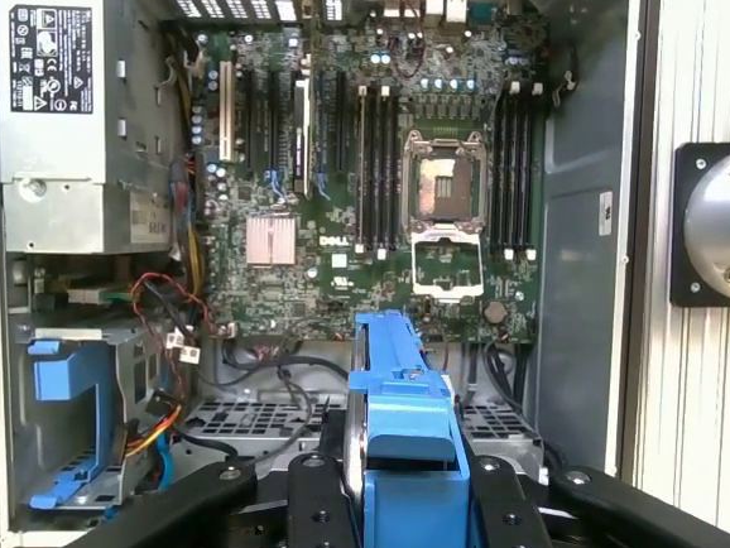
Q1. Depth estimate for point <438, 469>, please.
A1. 4.1 in

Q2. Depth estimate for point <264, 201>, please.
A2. 18.0 in

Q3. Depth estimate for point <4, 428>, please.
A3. 12.4 in

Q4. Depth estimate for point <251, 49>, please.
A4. 17.8 in

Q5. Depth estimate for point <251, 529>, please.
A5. 4.0 in

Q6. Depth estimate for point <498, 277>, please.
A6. 18.8 in

